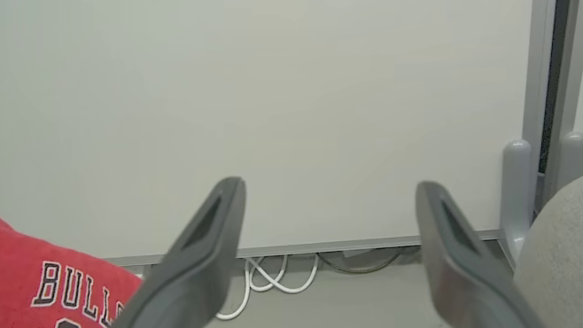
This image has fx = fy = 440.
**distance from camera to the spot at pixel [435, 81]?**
roughly 574 millimetres

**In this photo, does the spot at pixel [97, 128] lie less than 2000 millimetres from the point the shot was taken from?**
yes

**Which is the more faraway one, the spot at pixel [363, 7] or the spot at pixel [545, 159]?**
the spot at pixel [545, 159]

